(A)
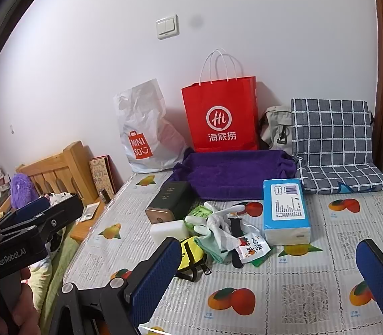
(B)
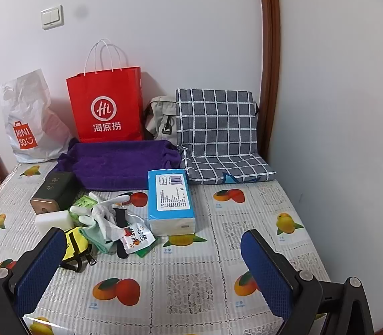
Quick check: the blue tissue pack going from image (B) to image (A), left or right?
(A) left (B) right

B

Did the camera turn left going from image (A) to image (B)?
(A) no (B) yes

A

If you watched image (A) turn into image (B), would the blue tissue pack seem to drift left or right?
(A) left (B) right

A

